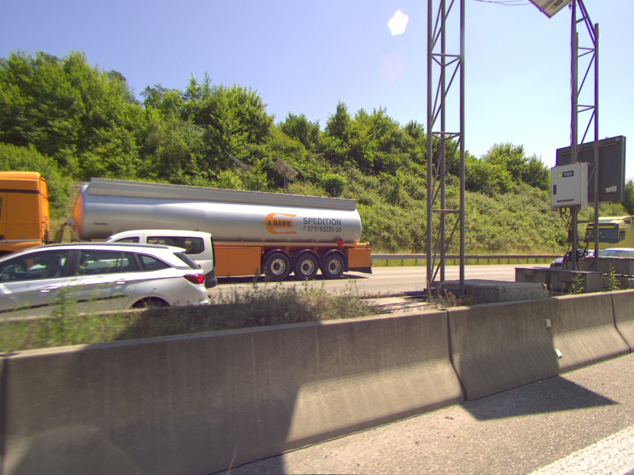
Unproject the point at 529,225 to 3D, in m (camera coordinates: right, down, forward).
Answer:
(24.33, -1.32, 44.37)

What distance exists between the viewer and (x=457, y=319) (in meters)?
3.98

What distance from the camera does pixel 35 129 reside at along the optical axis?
27.8 metres

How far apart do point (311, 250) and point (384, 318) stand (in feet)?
43.1

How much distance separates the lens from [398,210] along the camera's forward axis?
35.1 metres

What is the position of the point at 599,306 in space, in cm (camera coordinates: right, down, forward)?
(408, 96, 555)

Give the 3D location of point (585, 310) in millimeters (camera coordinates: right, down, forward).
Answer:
(3722, 979, 5337)

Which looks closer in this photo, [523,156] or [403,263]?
[403,263]

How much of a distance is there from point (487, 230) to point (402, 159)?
38.5 ft

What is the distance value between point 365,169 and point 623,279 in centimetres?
3530

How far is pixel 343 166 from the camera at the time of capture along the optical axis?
1573 inches

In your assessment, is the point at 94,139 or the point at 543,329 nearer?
the point at 543,329

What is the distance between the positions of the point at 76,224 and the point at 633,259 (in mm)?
15427

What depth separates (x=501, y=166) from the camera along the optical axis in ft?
181

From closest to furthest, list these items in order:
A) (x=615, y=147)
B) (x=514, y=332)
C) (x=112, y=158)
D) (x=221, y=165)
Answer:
(x=514, y=332)
(x=615, y=147)
(x=112, y=158)
(x=221, y=165)

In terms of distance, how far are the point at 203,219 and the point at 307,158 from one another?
24.9 m

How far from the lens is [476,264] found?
1020 inches

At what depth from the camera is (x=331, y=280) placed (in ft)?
49.5

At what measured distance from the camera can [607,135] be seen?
22.3 feet

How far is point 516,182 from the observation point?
5715 centimetres

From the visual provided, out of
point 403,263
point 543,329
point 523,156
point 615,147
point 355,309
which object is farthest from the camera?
point 523,156

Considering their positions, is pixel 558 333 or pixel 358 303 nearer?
pixel 358 303

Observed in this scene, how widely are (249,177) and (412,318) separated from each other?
3099cm
